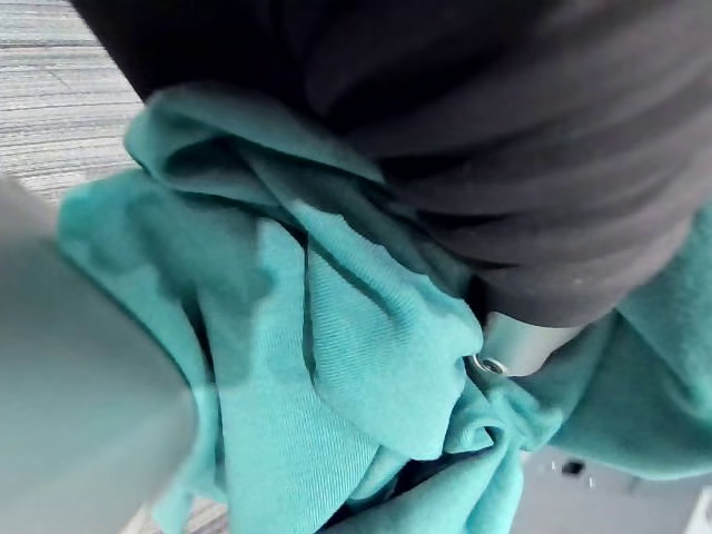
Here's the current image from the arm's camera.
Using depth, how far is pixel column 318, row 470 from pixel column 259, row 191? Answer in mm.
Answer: 64mm
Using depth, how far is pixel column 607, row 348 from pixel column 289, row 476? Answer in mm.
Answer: 92mm
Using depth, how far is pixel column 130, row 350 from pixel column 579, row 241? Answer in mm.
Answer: 99mm
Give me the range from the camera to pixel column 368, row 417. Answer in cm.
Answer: 7.3cm
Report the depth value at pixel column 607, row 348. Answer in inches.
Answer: 3.7in
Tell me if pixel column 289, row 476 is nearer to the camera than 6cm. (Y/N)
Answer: N
